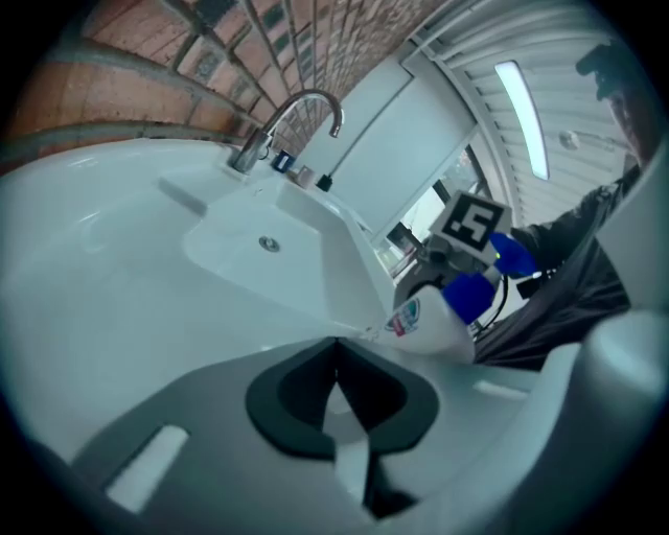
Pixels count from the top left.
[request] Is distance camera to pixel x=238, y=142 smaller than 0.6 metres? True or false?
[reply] True
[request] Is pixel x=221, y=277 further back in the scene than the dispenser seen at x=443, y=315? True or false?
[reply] True
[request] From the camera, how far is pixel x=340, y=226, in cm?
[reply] Estimated at 68.0 centimetres.
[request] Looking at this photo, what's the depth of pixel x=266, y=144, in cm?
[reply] 29.5 centimetres, roughly.
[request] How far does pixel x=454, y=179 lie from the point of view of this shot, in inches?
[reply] It's about 73.9 inches away.
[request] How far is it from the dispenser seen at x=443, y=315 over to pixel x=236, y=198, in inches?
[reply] roughly 12.7 inches
